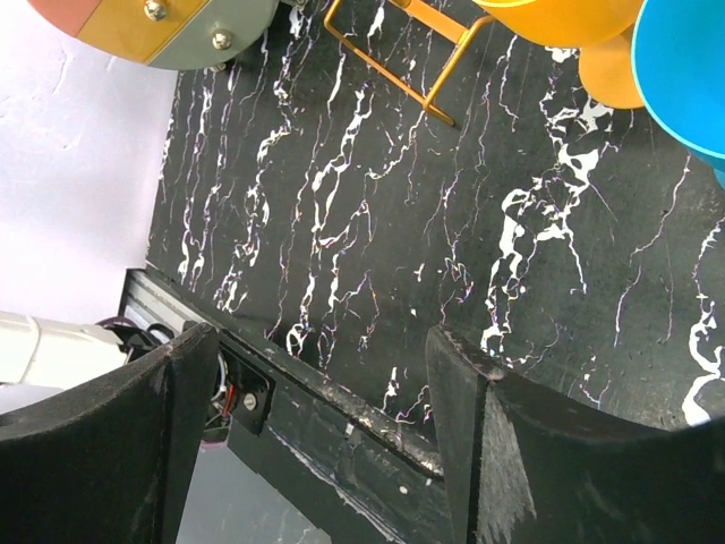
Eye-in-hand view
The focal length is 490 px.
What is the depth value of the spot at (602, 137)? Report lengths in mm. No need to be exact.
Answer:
333 millimeters
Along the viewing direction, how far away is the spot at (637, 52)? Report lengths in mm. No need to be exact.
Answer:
172 millimeters
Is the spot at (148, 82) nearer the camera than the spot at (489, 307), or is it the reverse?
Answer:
the spot at (489, 307)
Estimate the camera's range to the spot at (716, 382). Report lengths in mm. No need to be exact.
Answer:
286 millimeters
